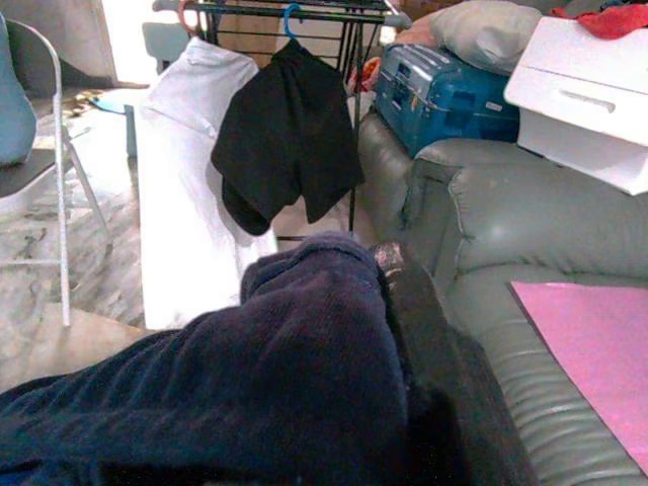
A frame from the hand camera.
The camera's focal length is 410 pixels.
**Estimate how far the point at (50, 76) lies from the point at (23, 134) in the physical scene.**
Around 16.8 centimetres

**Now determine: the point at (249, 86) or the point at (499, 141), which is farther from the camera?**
The point at (499, 141)

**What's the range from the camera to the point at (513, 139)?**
Around 108.9 centimetres

